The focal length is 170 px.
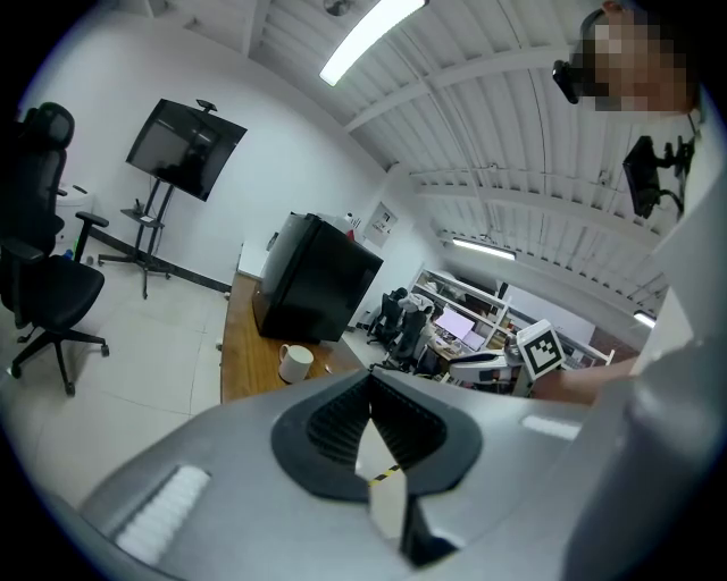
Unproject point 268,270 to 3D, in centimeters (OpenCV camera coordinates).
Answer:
(-42.9, -7.9, 70.3)

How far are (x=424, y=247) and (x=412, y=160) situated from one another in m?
1.87

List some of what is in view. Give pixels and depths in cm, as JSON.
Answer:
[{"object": "mug", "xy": [297, 363], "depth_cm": 43.9}]

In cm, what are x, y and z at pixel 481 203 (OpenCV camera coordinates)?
(148.7, -109.1, 183.3)

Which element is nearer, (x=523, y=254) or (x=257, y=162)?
(x=257, y=162)

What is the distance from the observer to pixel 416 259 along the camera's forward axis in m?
3.56

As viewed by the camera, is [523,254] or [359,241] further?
[523,254]

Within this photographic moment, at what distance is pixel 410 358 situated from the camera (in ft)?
6.41

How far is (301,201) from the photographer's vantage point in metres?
1.94

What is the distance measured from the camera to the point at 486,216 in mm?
2056

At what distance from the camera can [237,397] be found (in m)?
0.31

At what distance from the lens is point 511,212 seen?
1881mm

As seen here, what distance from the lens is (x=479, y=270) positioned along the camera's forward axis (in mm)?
3526

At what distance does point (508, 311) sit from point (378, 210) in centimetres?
280.5

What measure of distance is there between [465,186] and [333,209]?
6.212 feet

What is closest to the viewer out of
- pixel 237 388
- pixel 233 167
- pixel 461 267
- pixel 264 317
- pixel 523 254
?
pixel 237 388

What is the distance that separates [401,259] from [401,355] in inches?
76.07

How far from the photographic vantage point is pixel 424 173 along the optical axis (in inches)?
89.22
